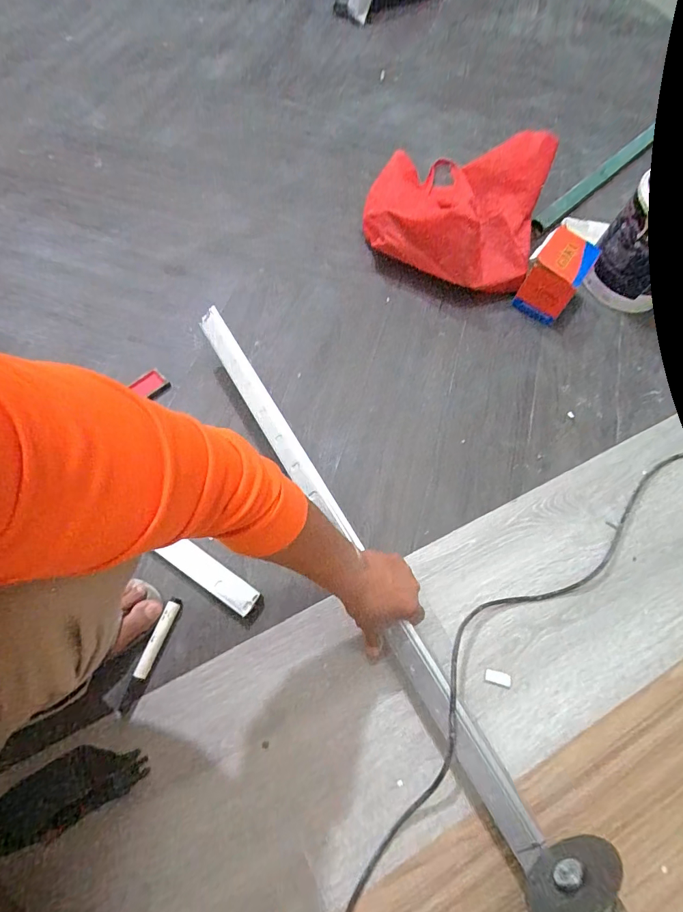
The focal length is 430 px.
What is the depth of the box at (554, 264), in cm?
83.2
